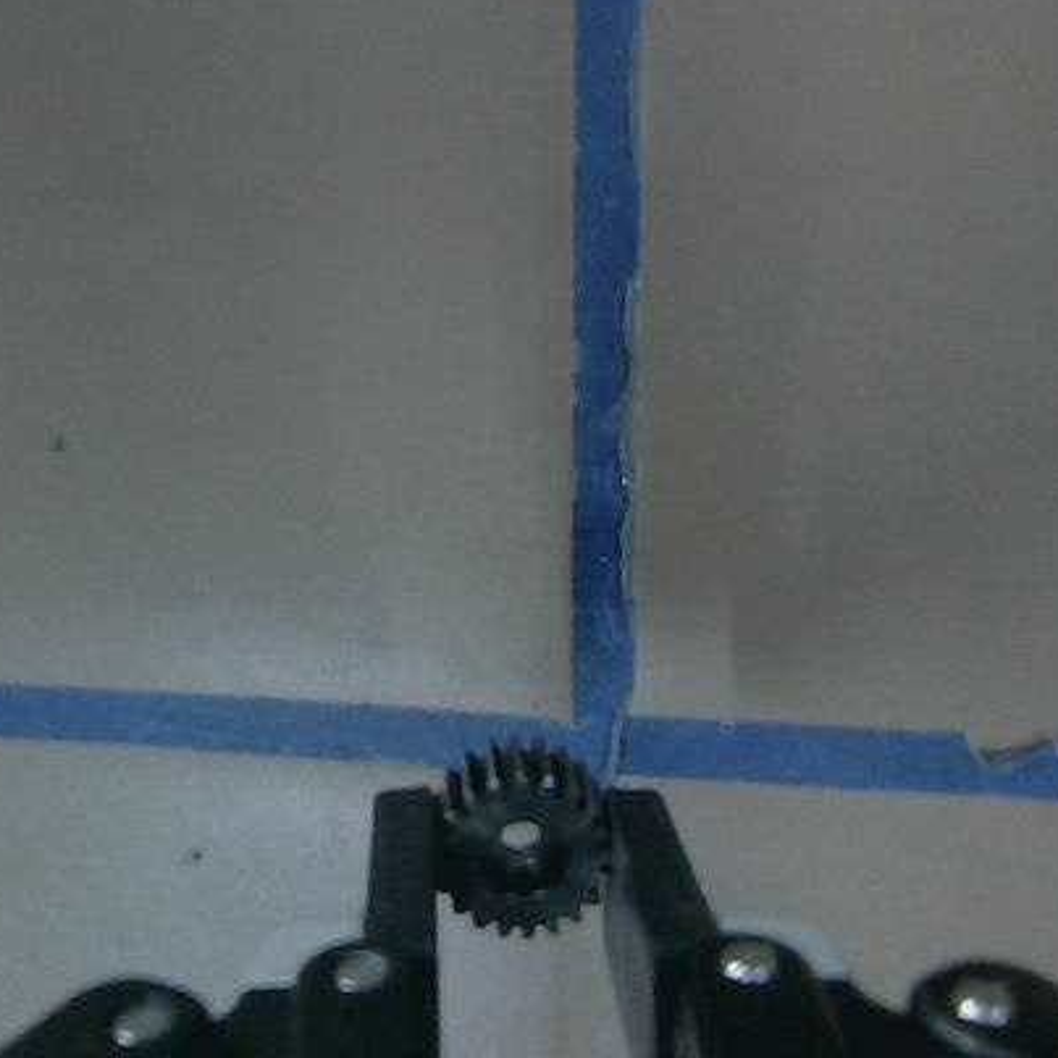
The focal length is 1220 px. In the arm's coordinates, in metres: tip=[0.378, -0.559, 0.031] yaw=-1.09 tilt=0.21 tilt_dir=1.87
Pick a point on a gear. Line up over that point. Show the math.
Gear: pixel (523, 828)
Going straight down, the gripper lands at: (517, 867)
Error right in the picture ~ 0.002 m
Error up in the picture ~ 0.009 m
Picture right, in the arm's axes = (cos(yaw), sin(yaw)) = (cos(-1.09), sin(-1.09)) = (0.462, -0.887)
Picture up, in the arm's axes = (-sin(yaw), cos(yaw)) = (0.887, 0.462)
Move = error right * picture right + error up * picture up = 0.002 * (0.462, -0.887) + 0.009 * (0.887, 0.462) = (0.009, 0.002) m
New position = tip + move = (0.378, -0.559) + (0.009, 0.002) = (0.387, -0.557) m
Length of the move = sqrt(0.009**2 + 0.002**2) = 0.009 m
Lined up before the move (within 0.02 m)? 0.009 < 0.02, so yes
